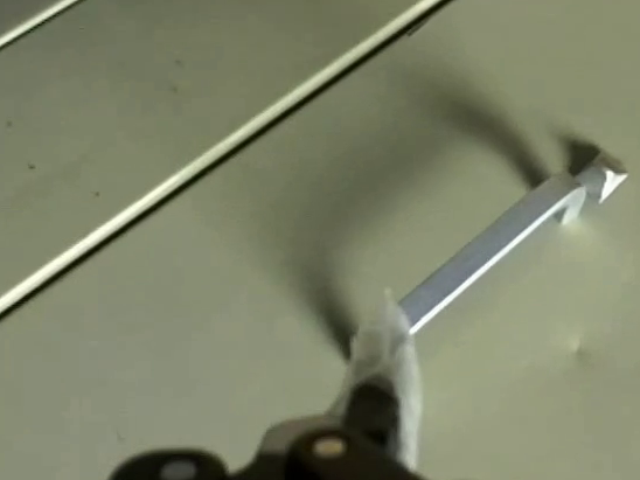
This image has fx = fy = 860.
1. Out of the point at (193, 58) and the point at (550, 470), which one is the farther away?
point at (193, 58)
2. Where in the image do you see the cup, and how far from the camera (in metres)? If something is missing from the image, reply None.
None
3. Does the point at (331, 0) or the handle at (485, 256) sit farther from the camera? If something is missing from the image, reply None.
point at (331, 0)
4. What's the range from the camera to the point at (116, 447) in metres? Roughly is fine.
0.27
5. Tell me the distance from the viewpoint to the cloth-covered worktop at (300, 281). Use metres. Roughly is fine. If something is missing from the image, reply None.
None
